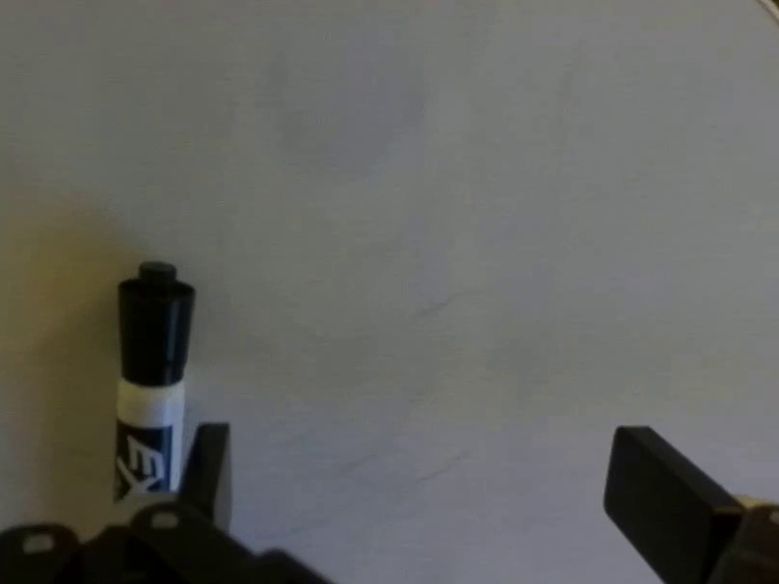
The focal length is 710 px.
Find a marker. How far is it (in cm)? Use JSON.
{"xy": [154, 297], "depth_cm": 16.4}
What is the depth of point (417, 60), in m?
0.164
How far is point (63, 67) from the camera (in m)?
0.157
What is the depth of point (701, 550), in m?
0.127
